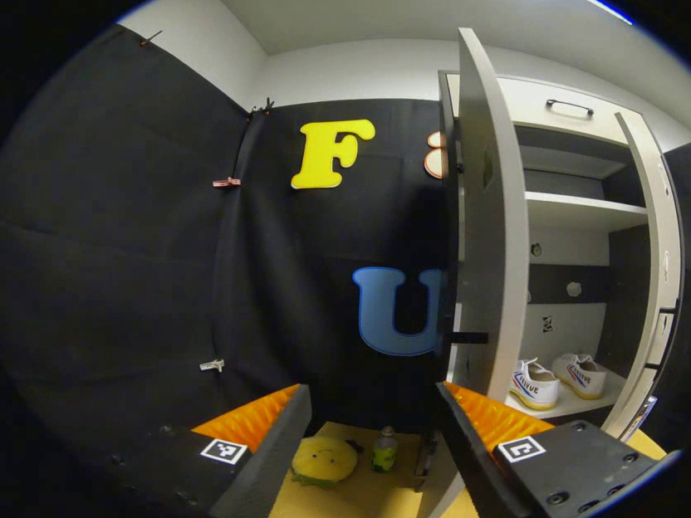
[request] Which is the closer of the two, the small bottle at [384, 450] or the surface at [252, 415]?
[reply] The surface at [252, 415] is the nearer one.
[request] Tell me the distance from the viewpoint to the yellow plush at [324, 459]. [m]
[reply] Around 0.482 m.
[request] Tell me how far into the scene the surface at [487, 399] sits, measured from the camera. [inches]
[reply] That's 4.1 in.
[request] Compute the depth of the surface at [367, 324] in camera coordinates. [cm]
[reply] I'd estimate 84.3 cm.
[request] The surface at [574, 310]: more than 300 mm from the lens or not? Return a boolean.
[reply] true
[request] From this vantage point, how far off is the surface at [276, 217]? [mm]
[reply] Roughly 931 mm from the viewpoint.
